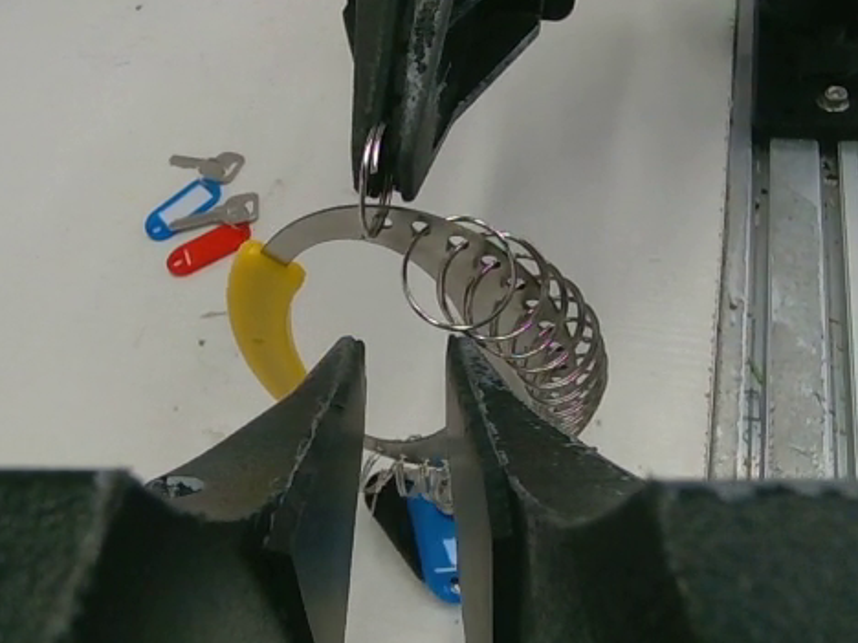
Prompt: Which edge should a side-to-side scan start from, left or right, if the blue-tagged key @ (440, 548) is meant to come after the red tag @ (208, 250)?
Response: Left.

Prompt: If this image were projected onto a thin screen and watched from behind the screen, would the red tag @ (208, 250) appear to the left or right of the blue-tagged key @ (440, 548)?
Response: Right.

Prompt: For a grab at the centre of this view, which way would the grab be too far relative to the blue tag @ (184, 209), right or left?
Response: Right.

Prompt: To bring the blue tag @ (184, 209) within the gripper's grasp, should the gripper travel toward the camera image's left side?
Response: Yes.

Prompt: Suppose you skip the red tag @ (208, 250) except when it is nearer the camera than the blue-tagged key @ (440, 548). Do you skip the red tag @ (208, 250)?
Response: Yes.

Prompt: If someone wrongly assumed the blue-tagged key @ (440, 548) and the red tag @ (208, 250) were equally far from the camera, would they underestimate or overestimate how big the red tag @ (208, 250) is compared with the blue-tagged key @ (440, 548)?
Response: Underestimate.

